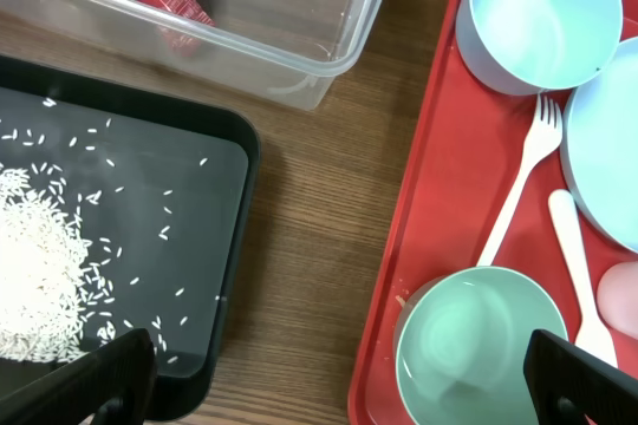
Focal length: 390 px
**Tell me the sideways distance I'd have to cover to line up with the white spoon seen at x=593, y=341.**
198 mm right

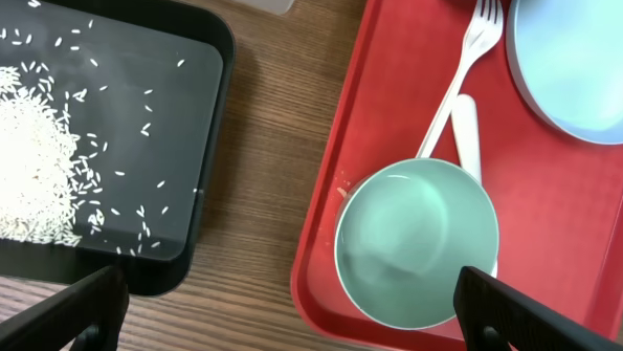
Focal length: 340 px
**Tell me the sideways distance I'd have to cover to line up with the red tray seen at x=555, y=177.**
233 mm right

